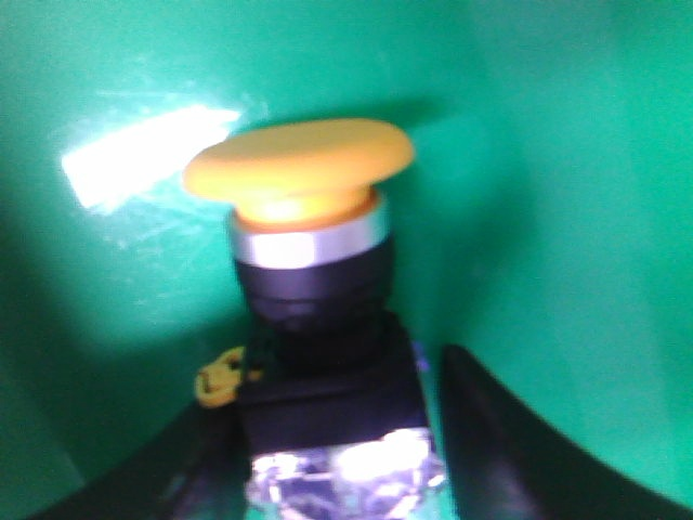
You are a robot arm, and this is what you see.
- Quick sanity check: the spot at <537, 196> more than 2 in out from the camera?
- yes
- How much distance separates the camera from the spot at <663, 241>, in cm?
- Looks like 12.4 cm.
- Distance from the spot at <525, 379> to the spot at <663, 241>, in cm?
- Around 4.5 cm, point to point.
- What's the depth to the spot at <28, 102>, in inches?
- The camera is 4.1 in from the spot at <28, 102>.
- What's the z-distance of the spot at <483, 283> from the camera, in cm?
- About 12.1 cm from the camera.
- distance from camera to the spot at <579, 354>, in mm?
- Estimated at 129 mm.
